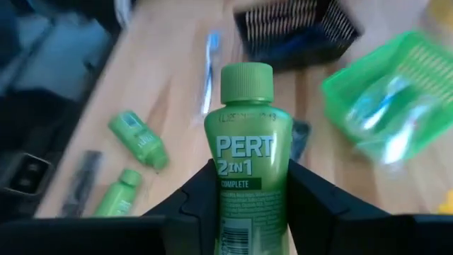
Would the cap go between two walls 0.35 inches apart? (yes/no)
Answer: No
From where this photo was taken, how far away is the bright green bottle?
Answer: Around 3.4 inches
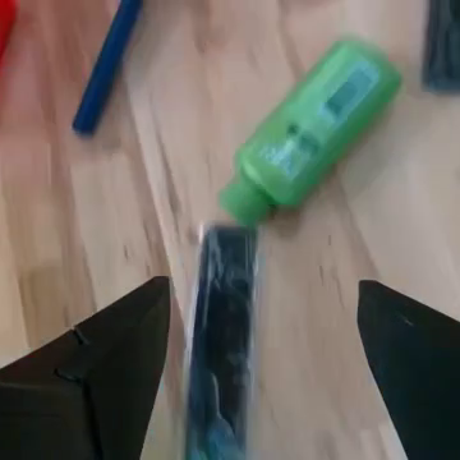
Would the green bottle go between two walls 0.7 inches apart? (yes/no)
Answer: No
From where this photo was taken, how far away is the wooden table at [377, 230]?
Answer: Around 7.6 inches
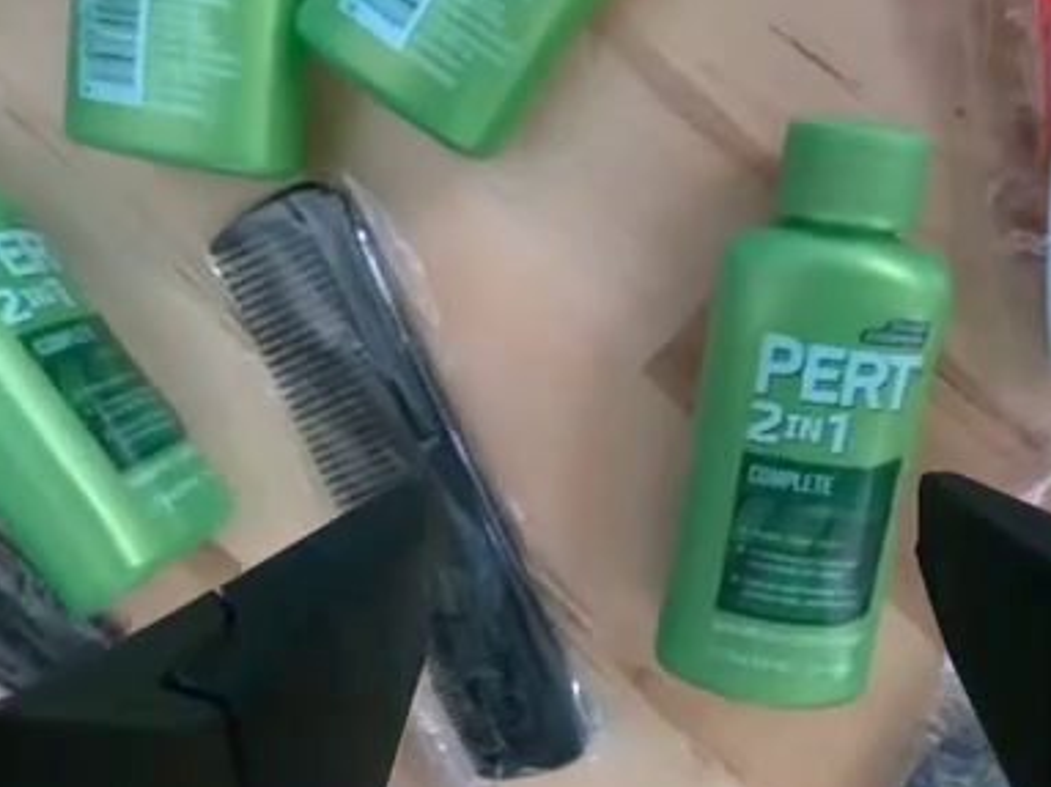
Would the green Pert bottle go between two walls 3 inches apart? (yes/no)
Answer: Yes
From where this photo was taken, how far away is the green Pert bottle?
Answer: Around 5.5 inches
